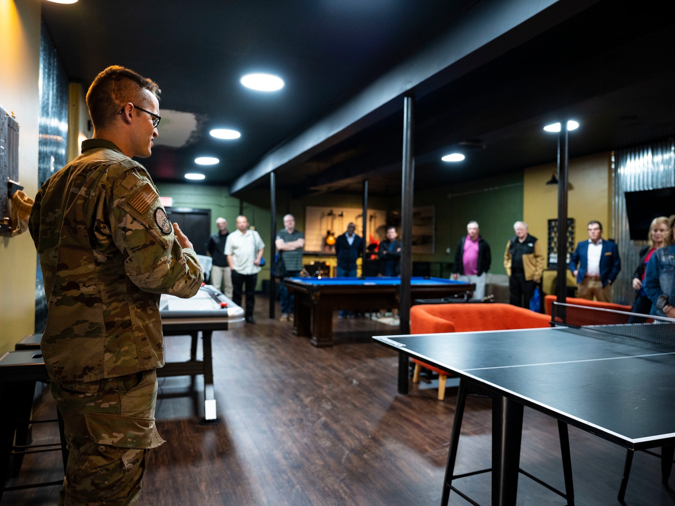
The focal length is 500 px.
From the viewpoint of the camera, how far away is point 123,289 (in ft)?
4.81

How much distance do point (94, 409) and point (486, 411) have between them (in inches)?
114

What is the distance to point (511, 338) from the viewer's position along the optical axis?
2.46 metres

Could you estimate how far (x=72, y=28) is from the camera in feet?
12.4

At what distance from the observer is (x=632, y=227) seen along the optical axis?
7303mm

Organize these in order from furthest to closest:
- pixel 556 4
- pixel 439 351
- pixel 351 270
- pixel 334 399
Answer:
pixel 351 270
pixel 334 399
pixel 556 4
pixel 439 351

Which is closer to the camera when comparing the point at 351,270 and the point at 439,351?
the point at 439,351

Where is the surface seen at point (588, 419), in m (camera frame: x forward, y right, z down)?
(1.28, 0.66, 0.44)

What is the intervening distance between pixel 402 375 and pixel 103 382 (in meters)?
2.85

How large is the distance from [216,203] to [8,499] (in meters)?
11.1

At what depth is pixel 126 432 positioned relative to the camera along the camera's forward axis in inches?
56.2

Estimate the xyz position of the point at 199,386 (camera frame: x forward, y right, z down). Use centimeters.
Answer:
(432, -120, 116)

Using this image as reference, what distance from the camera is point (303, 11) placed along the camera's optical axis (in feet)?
11.1

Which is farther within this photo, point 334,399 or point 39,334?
point 334,399

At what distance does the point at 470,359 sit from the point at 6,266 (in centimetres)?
237

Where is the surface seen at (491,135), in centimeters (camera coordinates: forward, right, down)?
(509, 159, -121)

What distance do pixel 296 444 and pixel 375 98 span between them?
3.13m

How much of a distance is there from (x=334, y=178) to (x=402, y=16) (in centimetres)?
588

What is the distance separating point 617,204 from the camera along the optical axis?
7.59m

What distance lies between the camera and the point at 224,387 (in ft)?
13.6

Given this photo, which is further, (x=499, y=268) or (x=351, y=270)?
(x=499, y=268)

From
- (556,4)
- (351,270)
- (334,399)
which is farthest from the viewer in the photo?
(351,270)

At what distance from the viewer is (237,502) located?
2.28m
